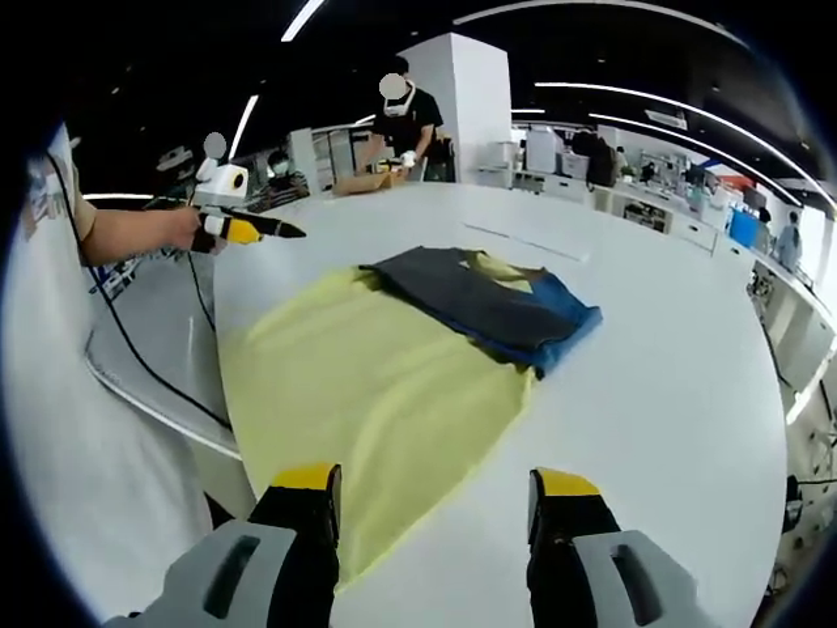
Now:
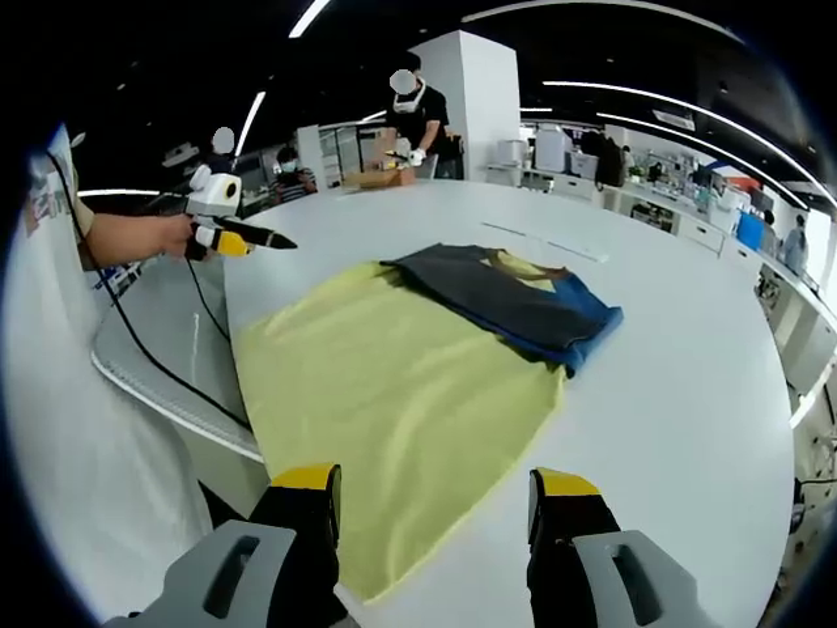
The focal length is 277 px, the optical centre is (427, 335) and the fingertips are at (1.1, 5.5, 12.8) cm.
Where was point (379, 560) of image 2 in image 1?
[344, 555]
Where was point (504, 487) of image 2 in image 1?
[467, 488]
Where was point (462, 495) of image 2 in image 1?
[425, 494]
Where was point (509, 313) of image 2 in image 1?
[482, 315]
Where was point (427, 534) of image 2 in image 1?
[388, 531]
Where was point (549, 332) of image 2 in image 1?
[521, 334]
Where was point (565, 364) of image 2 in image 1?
[534, 365]
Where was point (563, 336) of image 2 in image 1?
[534, 337]
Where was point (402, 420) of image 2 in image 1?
[375, 421]
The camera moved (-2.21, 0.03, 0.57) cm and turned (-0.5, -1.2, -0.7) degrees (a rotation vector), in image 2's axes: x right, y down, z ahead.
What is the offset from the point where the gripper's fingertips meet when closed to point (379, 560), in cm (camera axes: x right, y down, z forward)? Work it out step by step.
Match in image 1: (344, 555)
Lens distortion: too large to triangulate
Estimated depth ≈ 12.3 cm
Right of the camera ≈ -2.9 cm
Down from the camera ≈ 13.4 cm
Offset = (right, down, depth) - fingertips = (-2.9, 13.4, 12.3) - (1.1, 5.5, 12.8) = (-4.0, 7.9, -0.5) cm
If I closed now, would that point be between the fingertips? no
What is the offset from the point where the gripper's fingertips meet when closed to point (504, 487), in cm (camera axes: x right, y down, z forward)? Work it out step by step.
Match in image 1: (467, 488)
Lens distortion: too large to triangulate
Estimated depth ≈ 16.0 cm
Right of the camera ≈ 5.1 cm
Down from the camera ≈ 10.1 cm
Offset = (right, down, depth) - fingertips = (5.1, 10.1, 16.0) - (1.1, 5.5, 12.8) = (4.0, 4.6, 3.2) cm
If I closed now, would that point be between the fingertips? no
